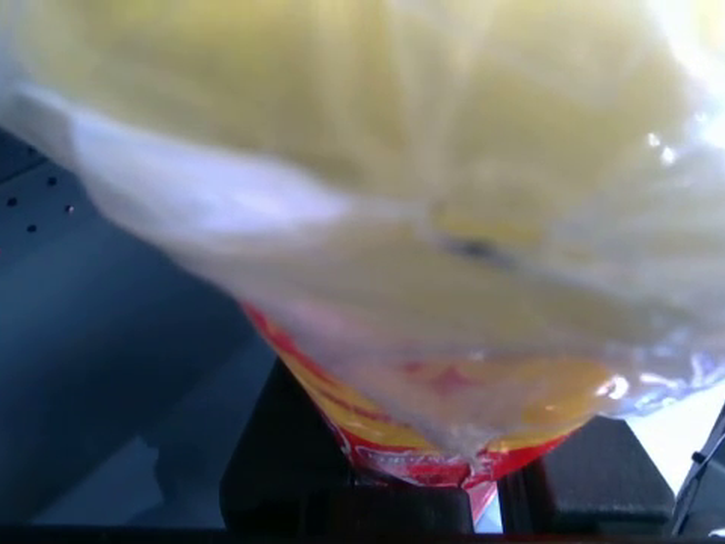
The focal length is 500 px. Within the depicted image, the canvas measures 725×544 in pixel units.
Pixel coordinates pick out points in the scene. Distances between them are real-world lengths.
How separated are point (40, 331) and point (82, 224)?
80 mm

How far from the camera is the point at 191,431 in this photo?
0.260m

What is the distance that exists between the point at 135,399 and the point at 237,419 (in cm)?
5.6

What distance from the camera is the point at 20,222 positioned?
12.07 inches

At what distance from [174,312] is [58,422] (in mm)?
82

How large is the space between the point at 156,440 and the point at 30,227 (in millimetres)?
166

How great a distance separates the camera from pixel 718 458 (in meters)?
0.453

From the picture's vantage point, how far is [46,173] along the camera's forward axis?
30.6 centimetres

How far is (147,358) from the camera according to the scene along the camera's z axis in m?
0.282

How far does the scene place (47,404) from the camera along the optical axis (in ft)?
0.854

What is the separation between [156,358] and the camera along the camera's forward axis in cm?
28.2

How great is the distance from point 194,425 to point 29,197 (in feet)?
0.576

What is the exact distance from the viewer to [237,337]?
0.296m

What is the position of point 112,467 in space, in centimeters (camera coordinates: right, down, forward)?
(-12.4, 9.7, 24.5)

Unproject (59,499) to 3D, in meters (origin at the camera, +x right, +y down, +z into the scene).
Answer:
(-0.144, 0.108, 0.234)

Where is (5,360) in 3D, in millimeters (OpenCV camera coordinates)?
(-195, 48, 271)

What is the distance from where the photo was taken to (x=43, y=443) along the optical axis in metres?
0.248

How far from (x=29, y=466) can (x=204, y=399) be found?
0.086 m
